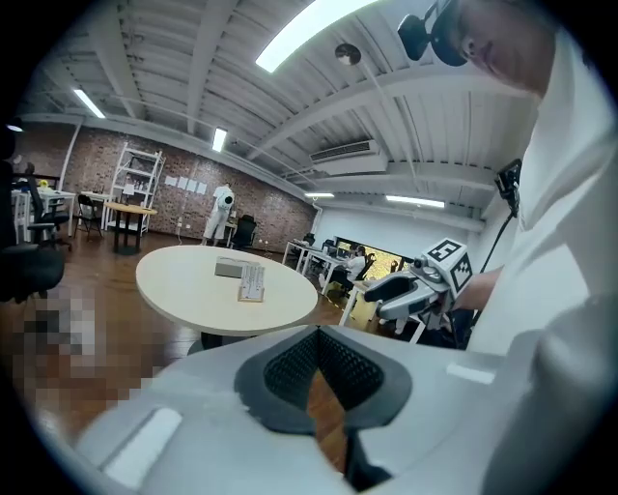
Operator: Point <300, 196> — depth? I need it in cm. A rough figure will do. Number only.
Robot: 508
Operator: If I'm looking through this camera, how far away is point <354, 169>? I need it in cm. A rough figure will do. Number only.
Robot: 262
Operator: Compute the depth of the holder @ <251, 283> in camera coordinates. I need it in cm. A rough figure will do. Number only.
Robot: 53
Operator: what depth is point <220, 140> at
I need it in cm. A rough figure will do. Number only.
Robot: 210
